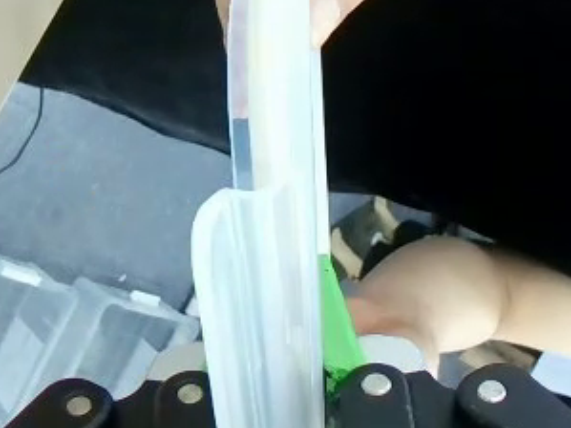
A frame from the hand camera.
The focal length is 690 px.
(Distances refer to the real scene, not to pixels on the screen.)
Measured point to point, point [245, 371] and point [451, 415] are 0.03 metres apart.
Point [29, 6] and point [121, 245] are 1.40 metres apart.
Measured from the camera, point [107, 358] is 1.88 metres away.
